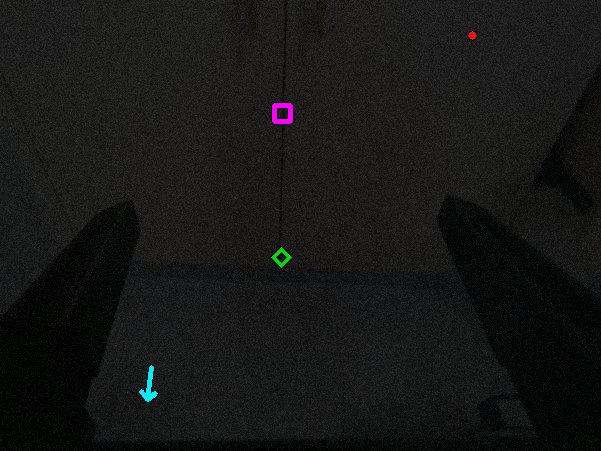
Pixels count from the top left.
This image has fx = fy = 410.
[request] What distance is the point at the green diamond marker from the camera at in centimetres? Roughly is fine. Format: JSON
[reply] {"result_cm": 83}
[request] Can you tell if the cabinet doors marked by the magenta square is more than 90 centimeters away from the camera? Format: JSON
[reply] {"result": false}
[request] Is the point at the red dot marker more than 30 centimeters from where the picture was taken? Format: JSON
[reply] {"result": true}
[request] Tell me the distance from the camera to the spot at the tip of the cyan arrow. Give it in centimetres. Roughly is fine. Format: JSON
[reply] {"result_cm": 77}
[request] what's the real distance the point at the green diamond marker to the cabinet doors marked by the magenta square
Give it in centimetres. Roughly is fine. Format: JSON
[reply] {"result_cm": 32}
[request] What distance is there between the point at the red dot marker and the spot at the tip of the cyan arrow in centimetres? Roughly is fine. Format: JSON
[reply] {"result_cm": 81}
